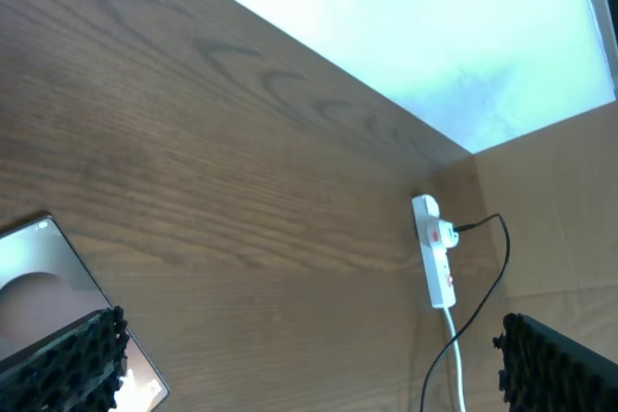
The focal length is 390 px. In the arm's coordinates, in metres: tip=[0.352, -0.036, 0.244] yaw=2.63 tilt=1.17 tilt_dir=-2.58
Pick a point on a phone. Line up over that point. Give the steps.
Phone: at (19, 287)
Going straight down, the gripper lands at: (24, 373)
Gap right in the picture ≈ -0.021 m
Gap up in the picture ≈ 0.049 m
Picture right, in the arm's axes = (cos(yaw), sin(yaw)) = (cos(2.63), sin(2.63)) = (-0.872, 0.490)
Picture up, in the arm's axes = (-sin(yaw), cos(yaw)) = (-0.490, -0.872)
Move = gap right × picture right + gap up × picture up = -0.021 × (-0.872, 0.490) + 0.049 × (-0.490, -0.872) = (-0.006, -0.053) m
Goal = tip + move = (0.352, -0.036) + (-0.006, -0.053) = (0.346, -0.089) m
Length of the move = √((-0.006)² + (-0.053)²) = 0.053 m
Already lined up (within 0.02 m)? 0.053 ≥ 0.02, so no
